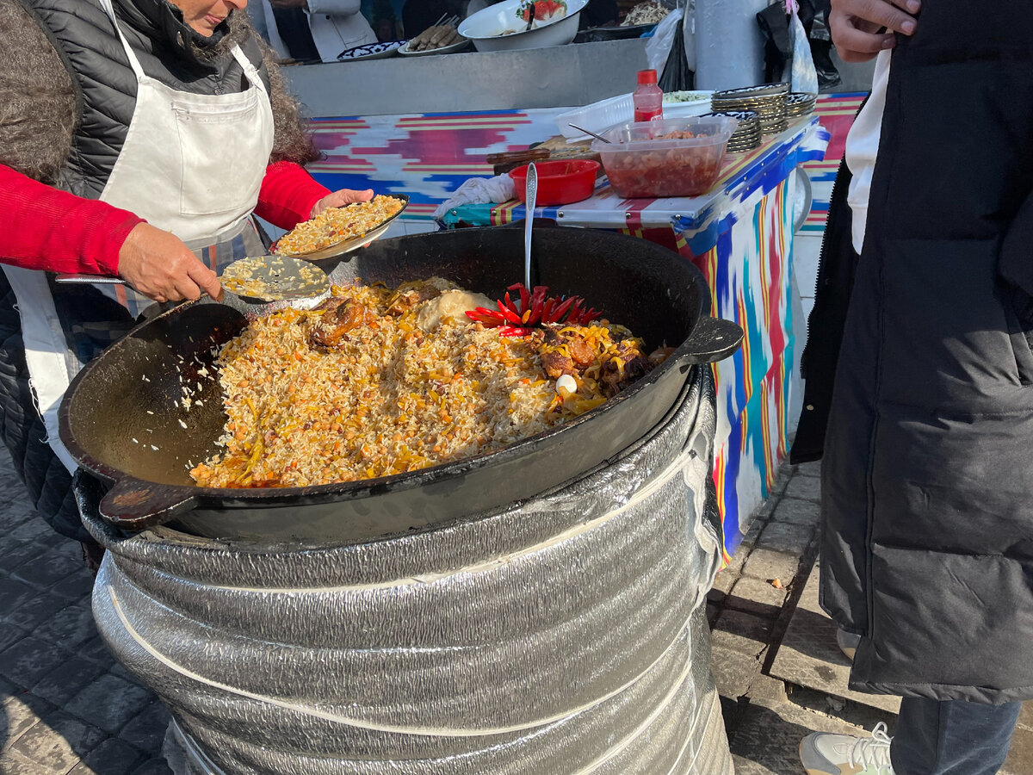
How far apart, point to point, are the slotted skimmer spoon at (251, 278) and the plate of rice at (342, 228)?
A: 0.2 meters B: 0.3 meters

A

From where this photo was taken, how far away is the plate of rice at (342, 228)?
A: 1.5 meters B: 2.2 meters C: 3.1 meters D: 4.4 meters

A

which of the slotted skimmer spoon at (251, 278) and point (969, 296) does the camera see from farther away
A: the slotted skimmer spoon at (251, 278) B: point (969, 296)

A

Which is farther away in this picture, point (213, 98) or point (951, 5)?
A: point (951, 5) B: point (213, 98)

B

